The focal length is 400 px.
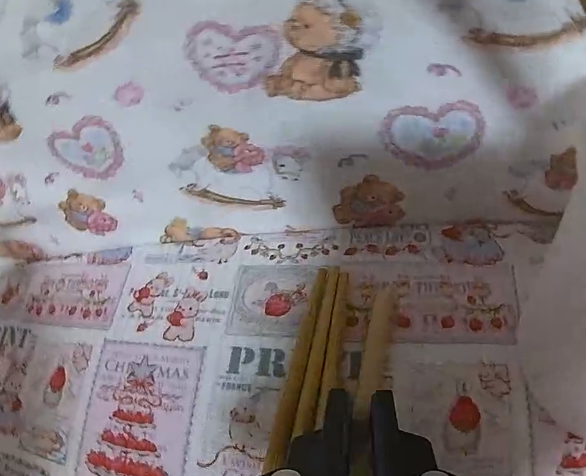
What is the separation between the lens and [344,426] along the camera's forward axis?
9.5 cm

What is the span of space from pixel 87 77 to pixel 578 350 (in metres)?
0.173

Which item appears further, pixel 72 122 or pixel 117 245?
pixel 117 245

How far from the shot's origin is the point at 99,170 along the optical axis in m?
0.153

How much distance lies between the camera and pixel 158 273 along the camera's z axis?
0.595ft

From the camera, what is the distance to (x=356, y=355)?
139 mm

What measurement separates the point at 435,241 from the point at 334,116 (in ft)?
0.234

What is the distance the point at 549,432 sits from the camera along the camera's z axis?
105 mm

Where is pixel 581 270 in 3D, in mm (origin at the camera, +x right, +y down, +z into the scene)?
(68, 6, 77)

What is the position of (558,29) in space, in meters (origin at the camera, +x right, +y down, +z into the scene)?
(0.074, -0.067, 0.088)

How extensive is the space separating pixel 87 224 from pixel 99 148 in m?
0.054

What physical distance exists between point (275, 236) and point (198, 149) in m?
0.056

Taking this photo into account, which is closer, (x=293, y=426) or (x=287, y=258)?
(x=293, y=426)

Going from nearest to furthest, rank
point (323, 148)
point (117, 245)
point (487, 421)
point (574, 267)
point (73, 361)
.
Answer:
point (574, 267)
point (487, 421)
point (323, 148)
point (73, 361)
point (117, 245)

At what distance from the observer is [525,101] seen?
0.112 metres

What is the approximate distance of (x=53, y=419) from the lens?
0.477ft

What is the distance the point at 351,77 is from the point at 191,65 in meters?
0.050

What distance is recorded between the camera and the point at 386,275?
157mm

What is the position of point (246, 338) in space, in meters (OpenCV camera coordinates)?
(-0.019, 0.039, 0.152)

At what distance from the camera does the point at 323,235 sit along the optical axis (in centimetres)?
17.5

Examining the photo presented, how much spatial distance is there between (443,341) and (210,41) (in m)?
0.129

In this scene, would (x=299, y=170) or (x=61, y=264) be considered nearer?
(x=299, y=170)

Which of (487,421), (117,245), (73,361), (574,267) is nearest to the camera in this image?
(574,267)
